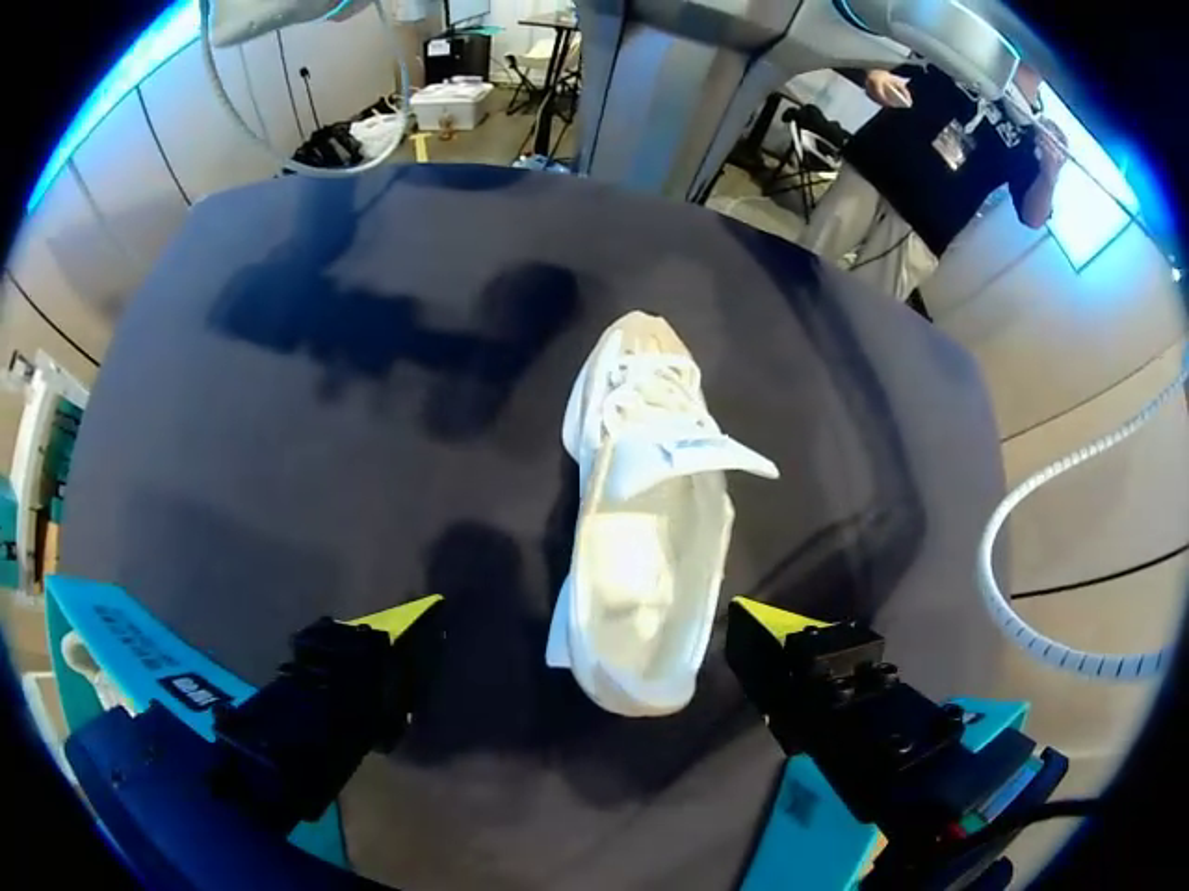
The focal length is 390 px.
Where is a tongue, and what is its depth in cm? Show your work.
Position in the image: (641, 463)
Endpoints: (610, 470), (752, 450)
Apparent size = √((752 − 610)² + (470 − 450)²) = 143 px
Real size ≈ 6.4 cm
Depth = focal length × real size ÷ apparent size = 390 × 6.4 ÷ 143 = 17.5 cm
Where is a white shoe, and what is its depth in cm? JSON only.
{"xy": [634, 613], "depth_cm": 24.8}
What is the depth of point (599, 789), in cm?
23.2
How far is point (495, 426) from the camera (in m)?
0.308
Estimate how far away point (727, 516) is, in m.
0.200
